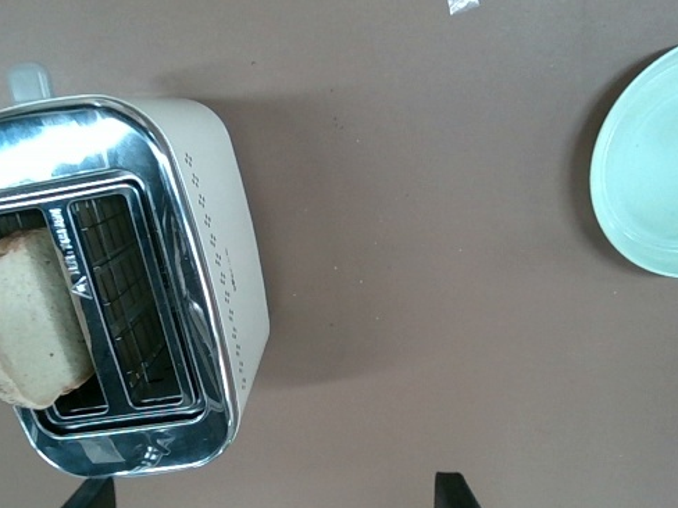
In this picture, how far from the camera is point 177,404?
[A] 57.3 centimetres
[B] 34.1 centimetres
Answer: B
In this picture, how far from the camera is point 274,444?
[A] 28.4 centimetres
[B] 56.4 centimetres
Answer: B
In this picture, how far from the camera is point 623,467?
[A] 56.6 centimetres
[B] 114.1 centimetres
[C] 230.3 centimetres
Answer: A
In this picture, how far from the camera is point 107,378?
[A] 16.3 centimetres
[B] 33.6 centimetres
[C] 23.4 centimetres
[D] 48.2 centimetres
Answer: B
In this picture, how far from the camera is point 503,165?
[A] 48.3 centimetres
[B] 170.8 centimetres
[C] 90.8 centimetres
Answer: A
